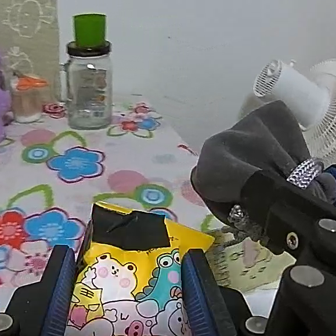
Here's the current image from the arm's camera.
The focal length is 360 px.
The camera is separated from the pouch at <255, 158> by 132 mm.
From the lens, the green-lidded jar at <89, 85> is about 561 mm away.
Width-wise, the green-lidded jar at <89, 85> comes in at 74 mm.
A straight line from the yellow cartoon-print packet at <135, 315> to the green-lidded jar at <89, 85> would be 492 mm long.
